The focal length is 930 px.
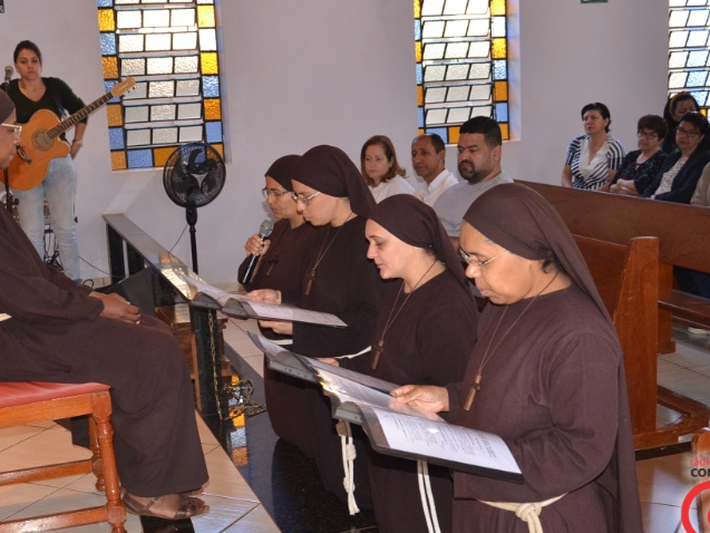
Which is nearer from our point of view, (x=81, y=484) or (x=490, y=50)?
(x=81, y=484)

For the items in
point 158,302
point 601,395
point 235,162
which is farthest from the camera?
point 235,162

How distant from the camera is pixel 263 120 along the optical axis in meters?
9.14

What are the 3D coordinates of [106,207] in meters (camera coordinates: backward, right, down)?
(-8.77, -2.38, -0.56)

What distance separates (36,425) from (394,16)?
5.99 meters

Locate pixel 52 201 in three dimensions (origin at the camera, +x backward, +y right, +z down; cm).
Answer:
(-784, -260, -56)

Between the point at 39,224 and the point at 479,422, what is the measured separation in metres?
6.28

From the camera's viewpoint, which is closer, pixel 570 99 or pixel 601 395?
pixel 601 395

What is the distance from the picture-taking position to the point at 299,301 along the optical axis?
419 cm

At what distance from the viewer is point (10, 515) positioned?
12.7ft

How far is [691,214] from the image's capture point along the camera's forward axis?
5312mm

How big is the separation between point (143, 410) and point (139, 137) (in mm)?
5935

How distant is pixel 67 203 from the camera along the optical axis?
7892 mm

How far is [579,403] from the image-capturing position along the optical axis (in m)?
2.14

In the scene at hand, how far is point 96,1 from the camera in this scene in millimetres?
8541

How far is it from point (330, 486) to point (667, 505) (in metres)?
1.35

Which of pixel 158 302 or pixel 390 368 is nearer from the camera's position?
pixel 390 368

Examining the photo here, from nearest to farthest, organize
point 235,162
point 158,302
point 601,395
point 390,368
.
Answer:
point 601,395 < point 390,368 < point 158,302 < point 235,162

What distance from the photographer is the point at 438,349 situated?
292 centimetres

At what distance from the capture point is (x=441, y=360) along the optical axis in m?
2.92

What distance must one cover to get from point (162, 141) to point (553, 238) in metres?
7.40

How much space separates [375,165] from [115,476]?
3.74 m

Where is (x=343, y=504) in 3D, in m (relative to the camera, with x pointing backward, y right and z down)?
(-3.81, -0.05, 0.98)
